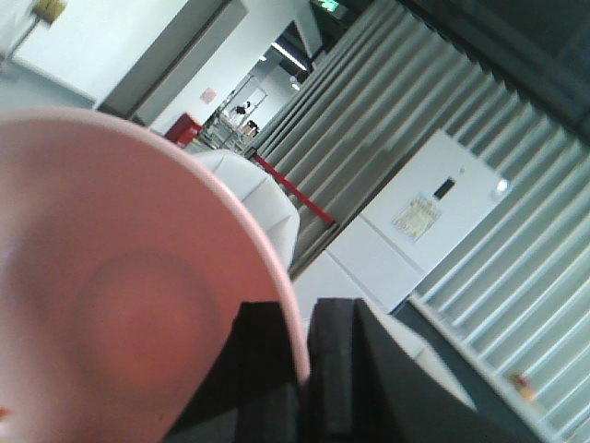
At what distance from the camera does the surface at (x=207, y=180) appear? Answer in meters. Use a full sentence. Seen from the camera, the surface at (x=207, y=180) lies at a depth of 0.104 m.
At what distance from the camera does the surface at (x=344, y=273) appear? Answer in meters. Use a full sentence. Seen from the camera, the surface at (x=344, y=273) lies at a depth of 2.949 m.
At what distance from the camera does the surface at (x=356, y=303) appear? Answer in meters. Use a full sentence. Seen from the camera, the surface at (x=356, y=303) lies at a depth of 0.110 m.
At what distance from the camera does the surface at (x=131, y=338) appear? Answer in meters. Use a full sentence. Seen from the camera, the surface at (x=131, y=338) lies at a depth of 0.156 m.
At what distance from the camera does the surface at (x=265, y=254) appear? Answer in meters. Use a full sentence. Seen from the camera, the surface at (x=265, y=254) lies at a depth of 0.100 m.
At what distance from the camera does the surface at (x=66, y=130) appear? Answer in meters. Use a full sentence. Seen from the camera, the surface at (x=66, y=130) lies at a depth of 0.113 m.
